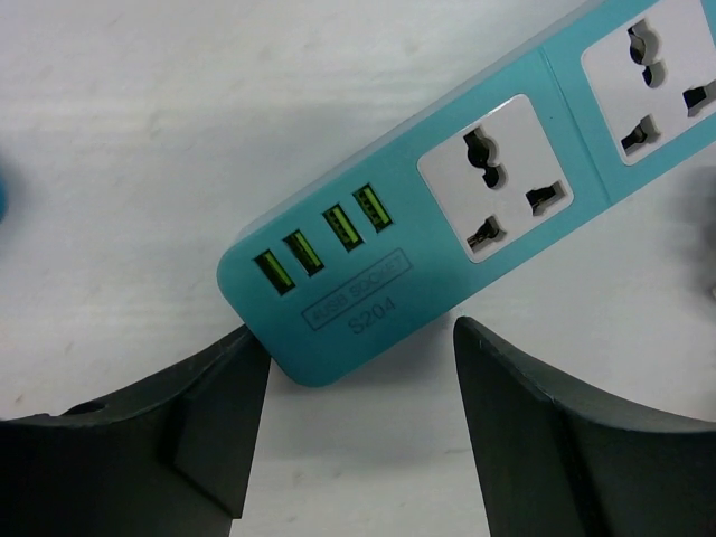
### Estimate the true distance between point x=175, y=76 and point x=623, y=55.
about 12.3 centimeters

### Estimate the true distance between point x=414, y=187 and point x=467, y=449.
about 11.5 centimeters

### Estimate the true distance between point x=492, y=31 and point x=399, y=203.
about 6.7 centimeters

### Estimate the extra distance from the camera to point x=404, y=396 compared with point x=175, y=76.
about 3.8 centimeters

